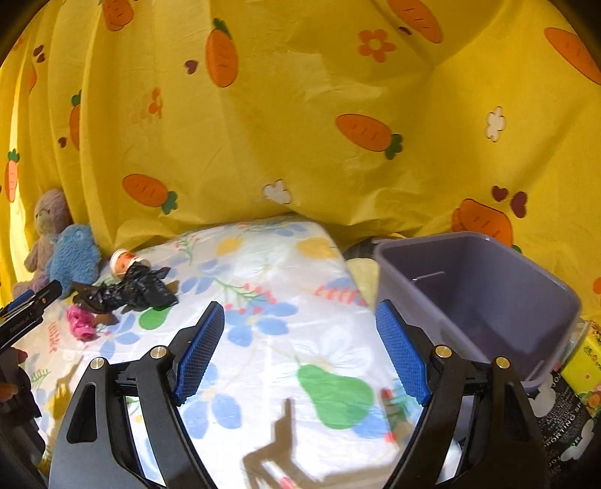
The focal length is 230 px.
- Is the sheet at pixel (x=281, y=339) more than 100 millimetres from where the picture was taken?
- Yep
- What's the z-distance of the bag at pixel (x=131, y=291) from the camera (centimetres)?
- 30.5 centimetres
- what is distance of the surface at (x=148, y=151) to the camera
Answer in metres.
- 0.453 metres
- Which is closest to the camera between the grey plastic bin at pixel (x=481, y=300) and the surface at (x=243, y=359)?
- The surface at (x=243, y=359)
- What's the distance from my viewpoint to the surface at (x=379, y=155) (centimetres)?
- 49.9 centimetres
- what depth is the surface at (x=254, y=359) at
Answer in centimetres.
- 23.5 centimetres
